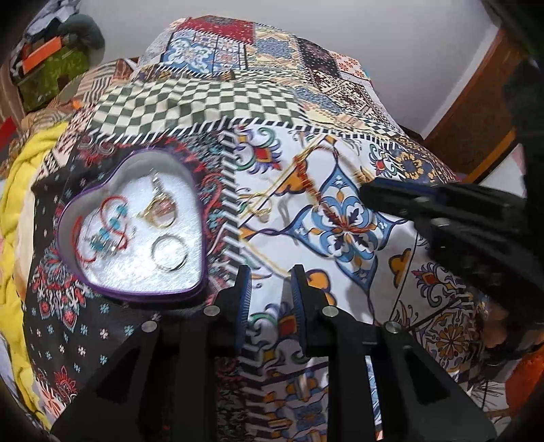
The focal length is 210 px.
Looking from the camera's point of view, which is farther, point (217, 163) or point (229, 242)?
point (217, 163)

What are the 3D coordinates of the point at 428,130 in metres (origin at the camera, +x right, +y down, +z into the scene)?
(1.683, -0.964, 1.643)

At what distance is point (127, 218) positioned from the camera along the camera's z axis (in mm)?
104

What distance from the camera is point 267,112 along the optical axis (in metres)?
0.19

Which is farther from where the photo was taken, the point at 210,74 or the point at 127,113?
the point at 210,74

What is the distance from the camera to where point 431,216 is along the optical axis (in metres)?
0.08

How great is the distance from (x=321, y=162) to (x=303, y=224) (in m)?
0.06

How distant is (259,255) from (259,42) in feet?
2.12

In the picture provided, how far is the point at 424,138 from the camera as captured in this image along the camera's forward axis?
1732mm

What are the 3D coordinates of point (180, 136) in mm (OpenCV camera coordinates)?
(-87, -78, 172)

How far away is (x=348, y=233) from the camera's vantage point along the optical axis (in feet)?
0.58

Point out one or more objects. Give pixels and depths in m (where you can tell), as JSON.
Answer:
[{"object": "bedspread", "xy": [340, 143], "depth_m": 0.194}, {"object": "thin gold chain", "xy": [260, 207]}, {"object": "heart-shaped tin", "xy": [68, 218]}, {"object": "silver ring", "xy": [169, 253]}, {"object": "yellow blanket", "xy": [20, 190]}]

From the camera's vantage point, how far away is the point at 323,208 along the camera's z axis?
0.579 ft

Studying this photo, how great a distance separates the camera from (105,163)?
13.5 centimetres

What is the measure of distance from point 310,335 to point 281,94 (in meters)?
0.25

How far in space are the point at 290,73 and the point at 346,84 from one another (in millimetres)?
209

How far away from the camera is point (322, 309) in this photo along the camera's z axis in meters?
0.08

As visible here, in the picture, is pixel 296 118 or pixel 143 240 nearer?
pixel 143 240
